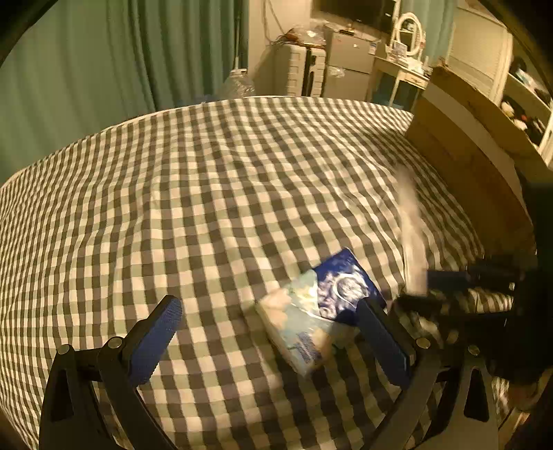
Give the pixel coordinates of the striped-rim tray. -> I don't see any striped-rim tray in this image.
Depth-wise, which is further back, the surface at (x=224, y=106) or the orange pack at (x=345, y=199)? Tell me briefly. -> I can't find the orange pack in this picture.
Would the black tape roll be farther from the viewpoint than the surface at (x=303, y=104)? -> I can't tell, because I don't see any black tape roll.
At which pixel can you see a blue tissue pack, and how far away, in inches? -> (x=321, y=308), 4.6 in
nearer the camera? the surface at (x=130, y=82) or the surface at (x=278, y=162)
Answer in a sentence. -> Of the two, the surface at (x=130, y=82) and the surface at (x=278, y=162), the one nearest the camera is the surface at (x=278, y=162).
Where in the image can you see the checked bedspread? -> (x=214, y=194)
